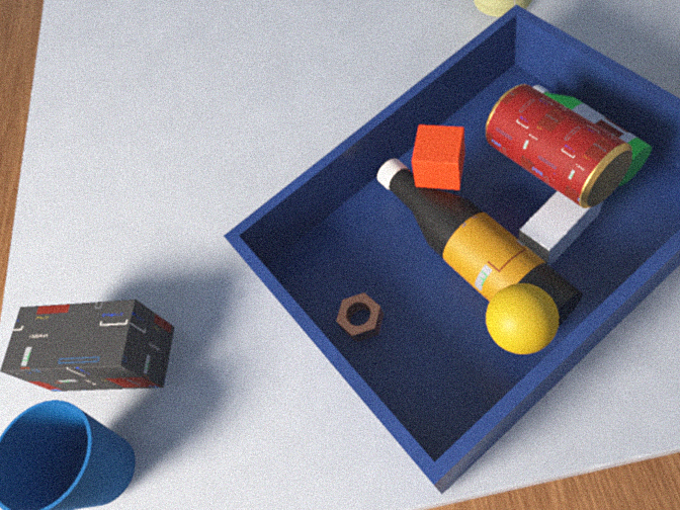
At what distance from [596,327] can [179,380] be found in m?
0.40

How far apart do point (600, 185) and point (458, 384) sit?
215 mm

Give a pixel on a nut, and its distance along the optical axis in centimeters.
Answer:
(354, 307), 57.0 centimeters

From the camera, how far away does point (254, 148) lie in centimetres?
71.5

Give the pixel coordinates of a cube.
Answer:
(438, 157)

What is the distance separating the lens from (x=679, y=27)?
0.65 m

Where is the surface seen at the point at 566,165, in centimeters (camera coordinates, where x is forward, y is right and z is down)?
(49.0, 19.5, -7.7)

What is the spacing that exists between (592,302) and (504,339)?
5.40 inches

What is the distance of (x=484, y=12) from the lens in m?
0.72

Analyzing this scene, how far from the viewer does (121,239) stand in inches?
27.44

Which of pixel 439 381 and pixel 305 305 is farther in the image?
pixel 305 305

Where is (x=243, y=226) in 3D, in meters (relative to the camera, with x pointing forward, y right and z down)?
(0.571, -0.093, -0.028)

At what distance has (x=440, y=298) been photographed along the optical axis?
22.27 inches

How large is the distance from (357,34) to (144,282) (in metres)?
0.41

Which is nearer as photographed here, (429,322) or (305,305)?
(429,322)

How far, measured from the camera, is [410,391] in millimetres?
531

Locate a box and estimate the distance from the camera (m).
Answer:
(89,346), 0.547 m

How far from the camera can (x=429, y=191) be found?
56.8 centimetres

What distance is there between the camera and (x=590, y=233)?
55.9 centimetres

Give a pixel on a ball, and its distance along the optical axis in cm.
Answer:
[522, 319], 43.4 cm
